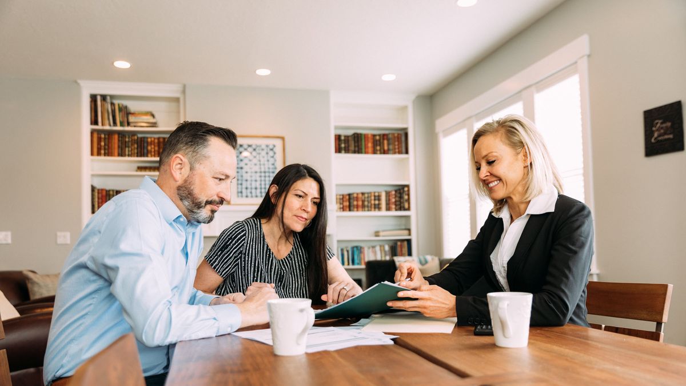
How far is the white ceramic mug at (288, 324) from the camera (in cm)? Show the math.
Edge pixels: (290, 298), (290, 356)
Actual span ≈ 10.7 cm
Apparent span = 356 − 298 = 58 px
Focal length ≈ 520 px
Distance = focal length × actual span / apparent span = 520 × 10.7 / 58 = 95.9 cm
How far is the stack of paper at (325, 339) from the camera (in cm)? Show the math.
Edge pixels: (257, 341), (396, 336)
Actual span ≈ 30.2 cm
Apparent span = √((396 − 257)² + (341 − 336)²) = 139 px
Distance = focal length × actual span / apparent span = 520 × 30.2 / 139 = 113.0 cm
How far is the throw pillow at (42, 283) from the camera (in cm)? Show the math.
Edge pixels: (23, 274), (58, 274)
Actual span ≈ 28.6 cm
Apparent span = 58 − 23 = 35 px
Distance = focal length × actual span / apparent span = 520 × 28.6 / 35 = 424.9 cm
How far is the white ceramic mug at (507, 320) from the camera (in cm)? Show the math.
Edge pixels: (509, 291), (509, 348)
Actual span ≈ 10.6 cm
Apparent span = 348 − 291 = 57 px
Distance = focal length × actual span / apparent span = 520 × 10.6 / 57 = 96.7 cm
